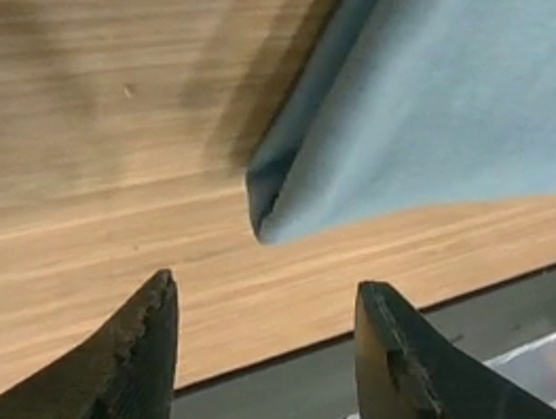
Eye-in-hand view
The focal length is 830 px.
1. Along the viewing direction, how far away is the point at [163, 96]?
around 14.1 cm
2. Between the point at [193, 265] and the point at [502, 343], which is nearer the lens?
the point at [193, 265]
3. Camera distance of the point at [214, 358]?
around 27.0 cm
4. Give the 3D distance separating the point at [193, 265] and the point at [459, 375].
around 11.6 cm
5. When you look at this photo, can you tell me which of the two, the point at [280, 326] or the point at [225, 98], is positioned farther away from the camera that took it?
the point at [280, 326]
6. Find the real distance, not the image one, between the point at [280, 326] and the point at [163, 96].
around 14.6 cm
